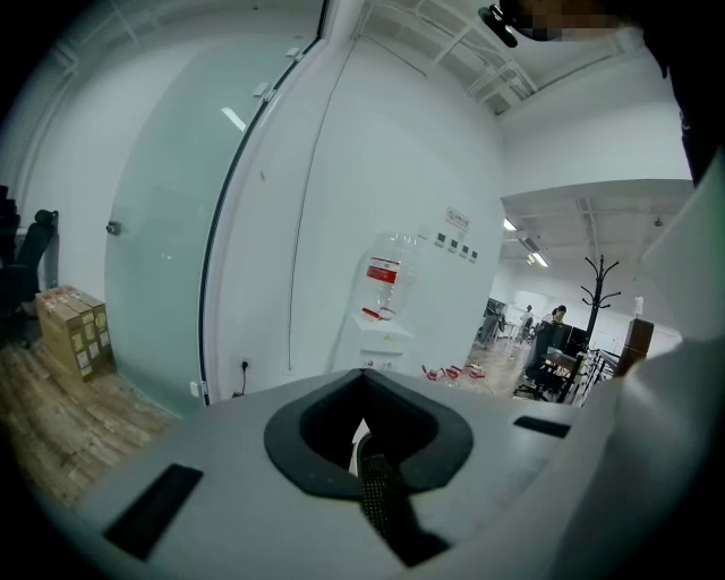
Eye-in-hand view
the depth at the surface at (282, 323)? about 0.885 metres
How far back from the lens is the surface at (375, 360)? about 0.807 metres
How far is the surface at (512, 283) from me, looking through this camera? about 3.893 metres
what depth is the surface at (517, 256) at about 3.722 metres
